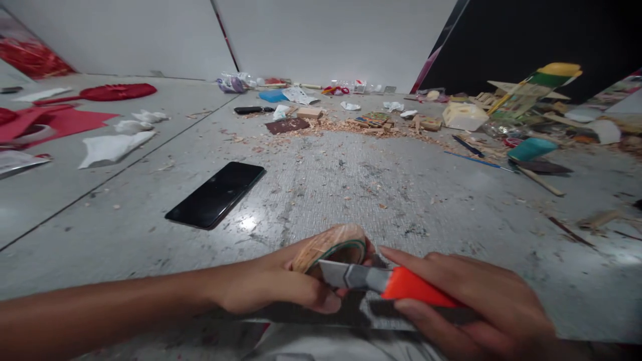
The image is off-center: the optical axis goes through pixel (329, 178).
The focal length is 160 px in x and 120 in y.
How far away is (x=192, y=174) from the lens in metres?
0.317

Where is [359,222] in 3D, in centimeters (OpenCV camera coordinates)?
(4.8, 9.4, 25.9)

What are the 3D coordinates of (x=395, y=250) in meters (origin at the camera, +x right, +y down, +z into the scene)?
(0.057, 0.082, 0.139)

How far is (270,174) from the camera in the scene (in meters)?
0.329

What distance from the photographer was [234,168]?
317 mm

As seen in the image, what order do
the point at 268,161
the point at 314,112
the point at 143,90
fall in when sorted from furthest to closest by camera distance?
the point at 143,90, the point at 314,112, the point at 268,161

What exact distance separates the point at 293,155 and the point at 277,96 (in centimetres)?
47.0

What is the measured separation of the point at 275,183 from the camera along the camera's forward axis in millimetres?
311

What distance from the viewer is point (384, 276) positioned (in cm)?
12.4

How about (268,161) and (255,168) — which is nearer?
(255,168)

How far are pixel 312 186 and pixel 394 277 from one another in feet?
0.719

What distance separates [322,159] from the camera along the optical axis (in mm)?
375

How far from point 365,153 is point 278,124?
291mm

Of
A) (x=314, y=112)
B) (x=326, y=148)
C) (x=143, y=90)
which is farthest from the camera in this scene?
(x=143, y=90)

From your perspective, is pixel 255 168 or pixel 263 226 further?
pixel 255 168

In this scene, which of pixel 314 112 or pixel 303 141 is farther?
pixel 314 112

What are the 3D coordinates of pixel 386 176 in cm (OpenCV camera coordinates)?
(12.3, -0.6, 34.5)

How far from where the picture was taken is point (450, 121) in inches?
21.03

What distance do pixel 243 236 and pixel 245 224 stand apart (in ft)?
0.074

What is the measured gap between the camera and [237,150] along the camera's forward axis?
15.01 inches

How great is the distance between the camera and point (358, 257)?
16.9 cm

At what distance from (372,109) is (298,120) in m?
0.314

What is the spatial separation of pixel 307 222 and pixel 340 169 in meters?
0.165
